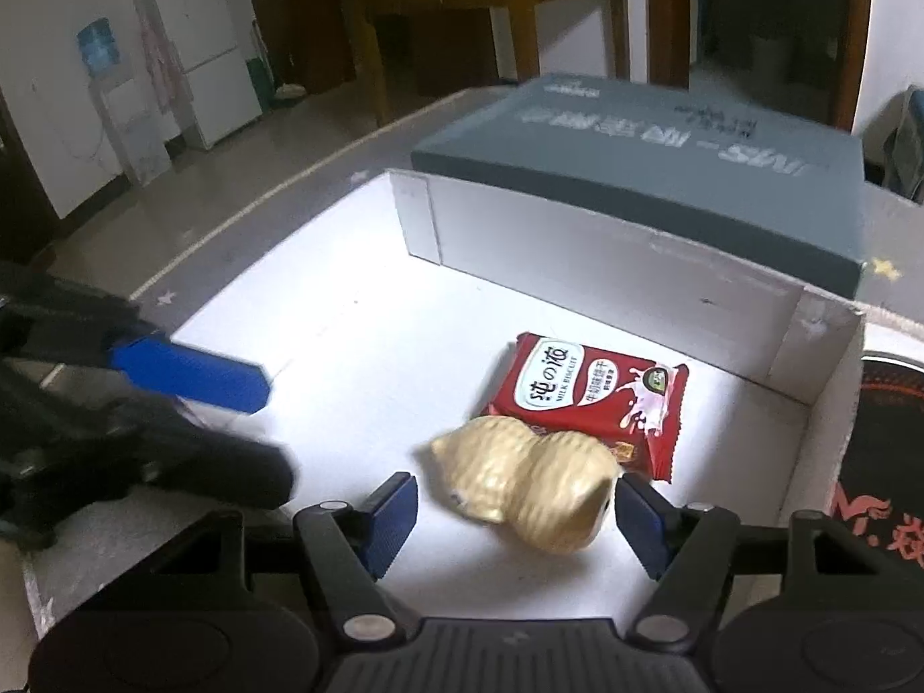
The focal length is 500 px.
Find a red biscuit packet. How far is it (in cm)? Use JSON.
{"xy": [583, 391], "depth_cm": 20.7}
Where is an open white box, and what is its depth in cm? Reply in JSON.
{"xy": [583, 260], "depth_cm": 24.7}
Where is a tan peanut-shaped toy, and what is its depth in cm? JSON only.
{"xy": [536, 488], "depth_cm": 16.8}
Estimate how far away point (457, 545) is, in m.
0.19
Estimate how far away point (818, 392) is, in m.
0.20
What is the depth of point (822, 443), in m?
0.16
